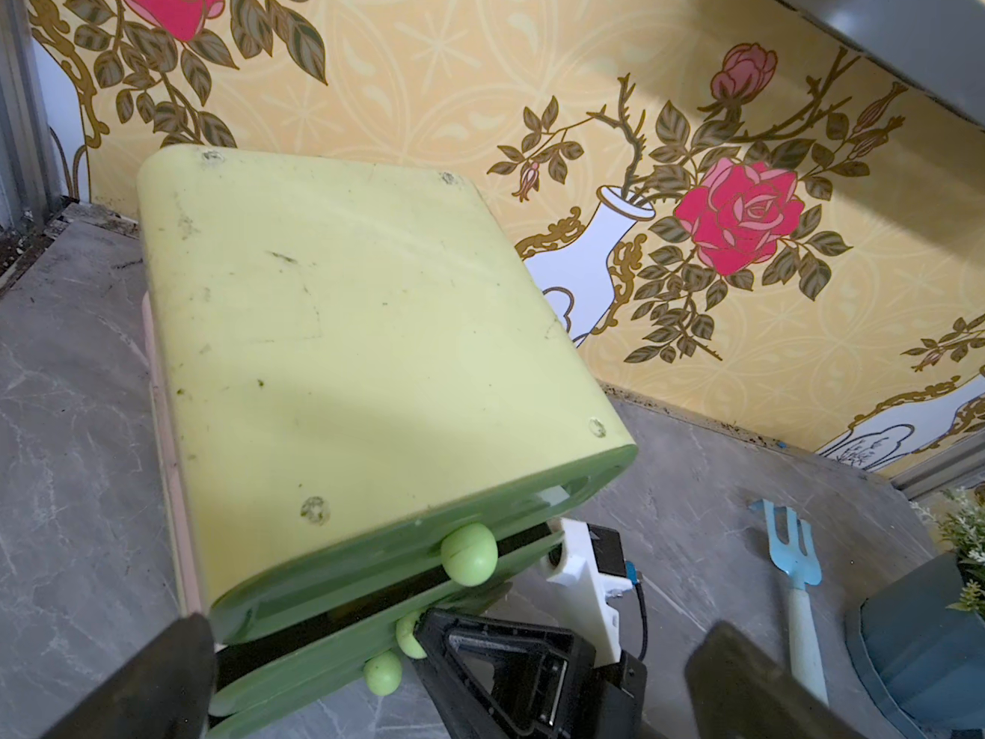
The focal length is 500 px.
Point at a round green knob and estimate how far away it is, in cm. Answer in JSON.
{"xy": [470, 547], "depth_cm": 19.6}
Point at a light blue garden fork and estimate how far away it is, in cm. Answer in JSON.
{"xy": [794, 556], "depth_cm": 52.4}
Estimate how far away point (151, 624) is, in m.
0.313
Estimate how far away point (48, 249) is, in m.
0.449
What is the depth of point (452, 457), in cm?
19.0
